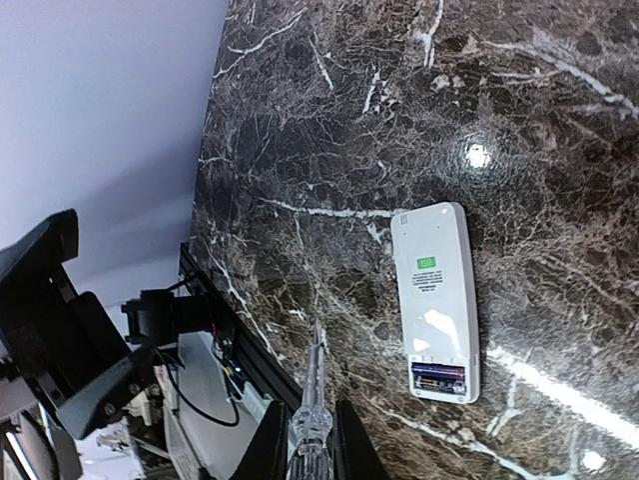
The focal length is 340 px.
I need to know which of point <64, 275> and point <412, 195> is farther from the camera.
point <412, 195>
Would point <55, 27> be more than 30 cm from the camera in this shot?
yes
farther from camera: point <313, 229> than point <81, 296>?
yes
Say the depth of point <530, 48>. Measure in cm.
16.2
What distance is point <265, 63> from the camera at? Measure in cm.
41.9
